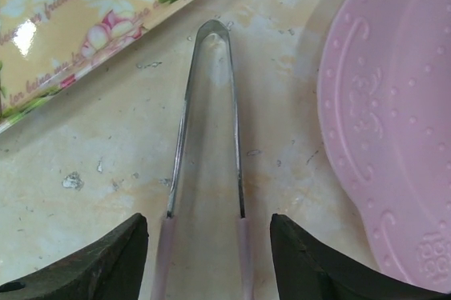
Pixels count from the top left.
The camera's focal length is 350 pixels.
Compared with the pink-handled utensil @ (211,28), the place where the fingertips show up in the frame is lower.
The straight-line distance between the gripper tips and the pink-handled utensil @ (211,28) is 86 millimetres.
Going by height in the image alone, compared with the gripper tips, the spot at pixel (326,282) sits lower.
